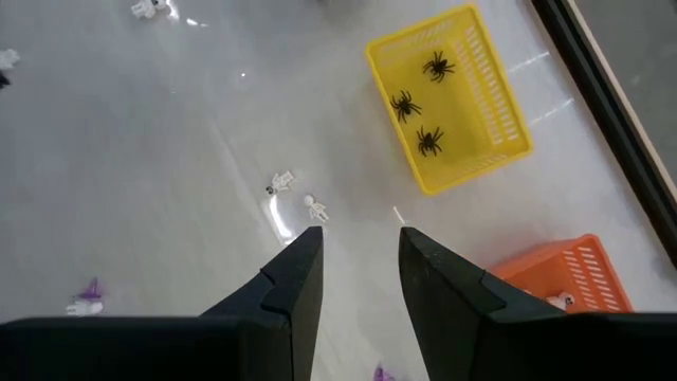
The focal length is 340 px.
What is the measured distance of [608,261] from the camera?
0.319m

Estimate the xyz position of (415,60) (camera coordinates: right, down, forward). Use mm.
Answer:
(85, -136, 367)

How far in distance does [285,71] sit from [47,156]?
276 millimetres

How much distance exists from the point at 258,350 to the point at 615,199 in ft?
1.510

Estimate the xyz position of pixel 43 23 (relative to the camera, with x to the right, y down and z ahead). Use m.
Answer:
(-0.318, -0.181, 0.376)

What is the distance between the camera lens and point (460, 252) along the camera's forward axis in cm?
37.5

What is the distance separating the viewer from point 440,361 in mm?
79

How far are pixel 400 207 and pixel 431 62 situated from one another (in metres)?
0.157

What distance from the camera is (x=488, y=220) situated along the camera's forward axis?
0.375 m

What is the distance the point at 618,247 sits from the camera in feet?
1.230

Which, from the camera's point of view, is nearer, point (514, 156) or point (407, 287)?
point (407, 287)

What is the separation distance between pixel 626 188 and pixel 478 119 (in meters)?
0.182

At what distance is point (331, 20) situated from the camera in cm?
37.5

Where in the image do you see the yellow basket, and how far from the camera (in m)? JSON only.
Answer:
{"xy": [457, 93], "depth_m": 0.369}

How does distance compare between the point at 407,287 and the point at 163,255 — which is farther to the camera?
the point at 163,255

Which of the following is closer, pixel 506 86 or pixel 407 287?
pixel 407 287

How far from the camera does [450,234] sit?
37.5cm

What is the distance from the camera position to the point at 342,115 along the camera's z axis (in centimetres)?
37.5
